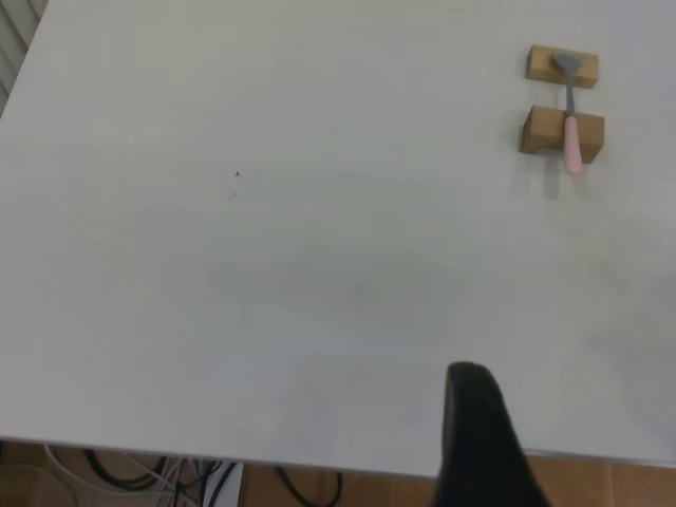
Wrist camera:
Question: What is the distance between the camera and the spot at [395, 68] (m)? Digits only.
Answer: 0.596

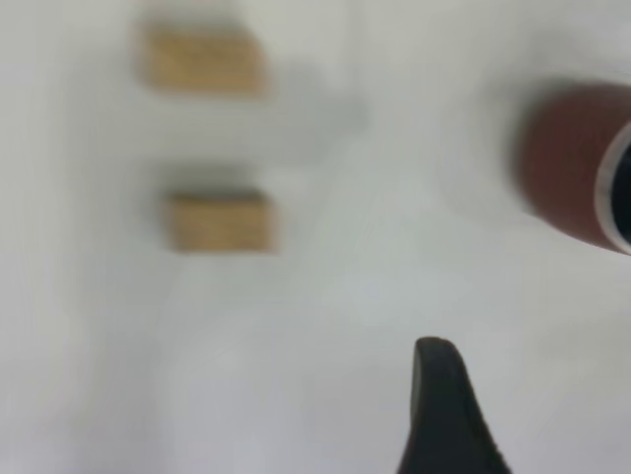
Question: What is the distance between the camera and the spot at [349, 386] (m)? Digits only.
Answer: 0.421

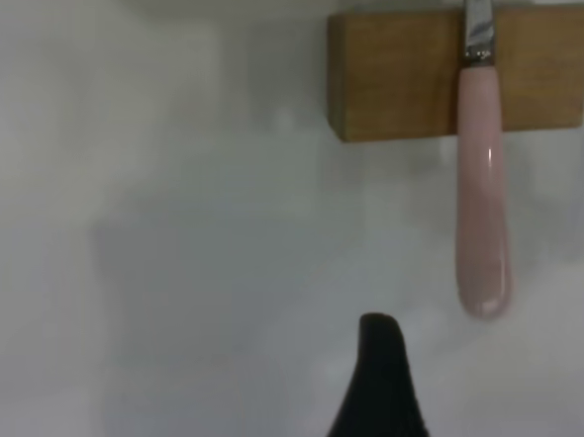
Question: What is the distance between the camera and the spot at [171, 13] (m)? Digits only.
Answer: 0.163

